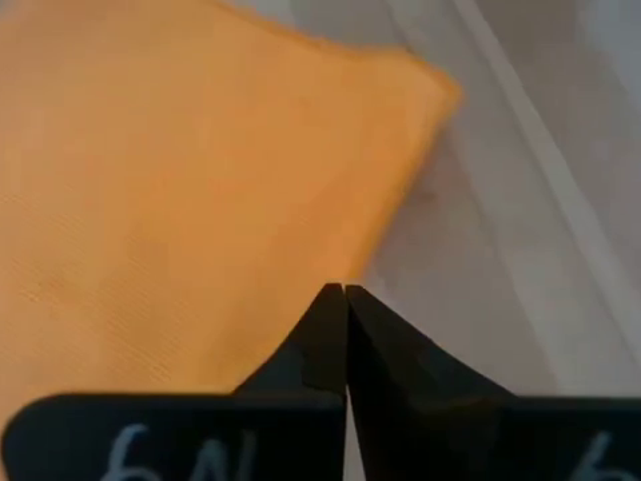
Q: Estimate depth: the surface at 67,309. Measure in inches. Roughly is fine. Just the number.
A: 6
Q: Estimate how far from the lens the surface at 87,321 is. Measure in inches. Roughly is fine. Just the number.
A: 6
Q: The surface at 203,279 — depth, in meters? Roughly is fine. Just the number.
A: 0.15
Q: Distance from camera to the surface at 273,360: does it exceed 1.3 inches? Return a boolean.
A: True
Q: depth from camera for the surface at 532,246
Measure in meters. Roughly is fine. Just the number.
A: 0.17
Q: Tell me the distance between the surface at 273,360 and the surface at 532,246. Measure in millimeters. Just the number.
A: 140
